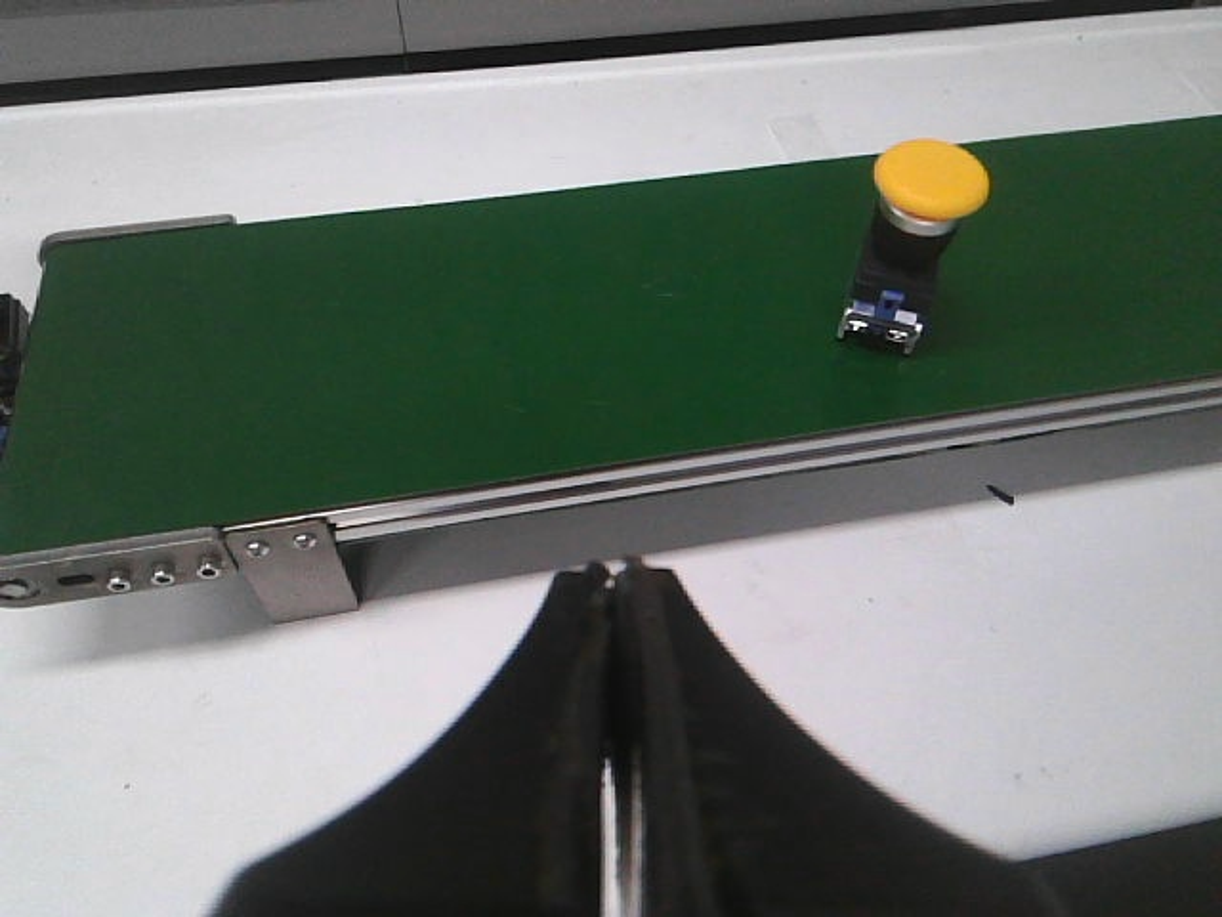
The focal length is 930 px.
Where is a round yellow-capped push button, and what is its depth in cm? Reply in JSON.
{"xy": [930, 180], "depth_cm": 32.7}
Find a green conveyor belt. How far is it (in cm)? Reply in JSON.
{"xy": [264, 371], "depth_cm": 35.4}
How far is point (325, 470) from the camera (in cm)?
32.8
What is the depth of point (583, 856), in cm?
6.7
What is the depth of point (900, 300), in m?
0.348
